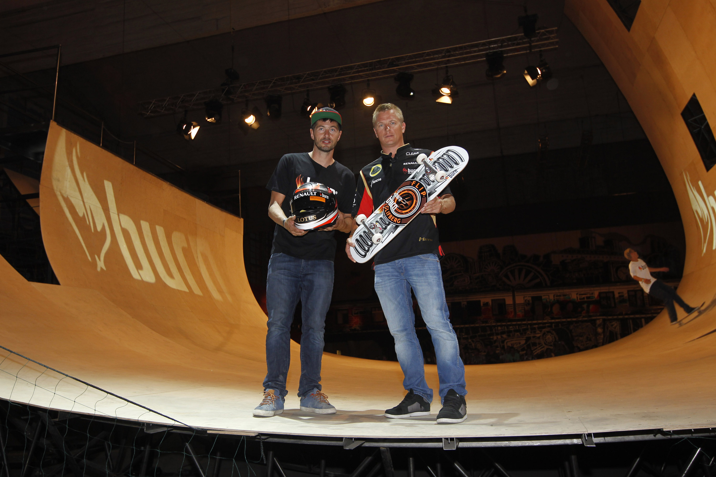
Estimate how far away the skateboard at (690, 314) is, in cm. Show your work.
Edges: (671, 325), (704, 302)
True span: about 45.8 cm
Span in pixels = sqrt((704 - 671)^2 + (325 - 302)^2) = 40 px
Focal length: about 470 px
Depth = focal length * true span / span in pixels = 470 * 45.8 / 40 = 538.1 cm
